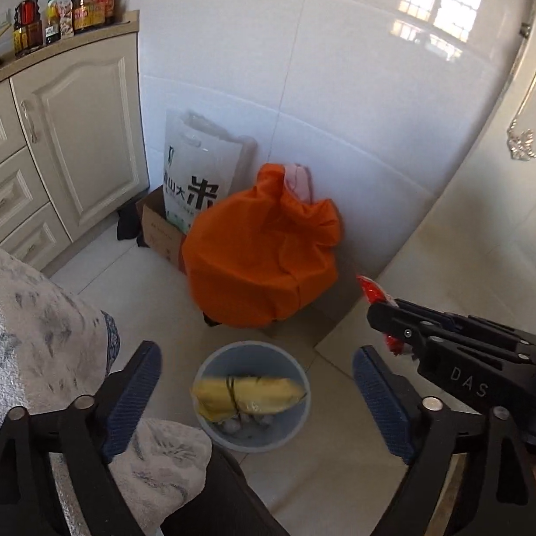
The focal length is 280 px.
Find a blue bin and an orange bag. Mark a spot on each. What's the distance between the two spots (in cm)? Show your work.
Blue bin: at (254, 360), depth: about 64.8 cm
Orange bag: at (262, 252), depth: about 61.5 cm
Gap in the image plane: about 25.8 cm
Depth gap = 64.8 - 61.5 = 3.3 cm
Distance = sqrt(gap in the image plane^2 + depth gap^2) = sqrt(25.8^2 + 3.3^2) = 26.0 cm
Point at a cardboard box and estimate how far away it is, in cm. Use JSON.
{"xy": [161, 229], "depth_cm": 85.2}
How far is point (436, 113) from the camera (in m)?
0.341
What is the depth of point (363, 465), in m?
0.678
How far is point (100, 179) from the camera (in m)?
0.829
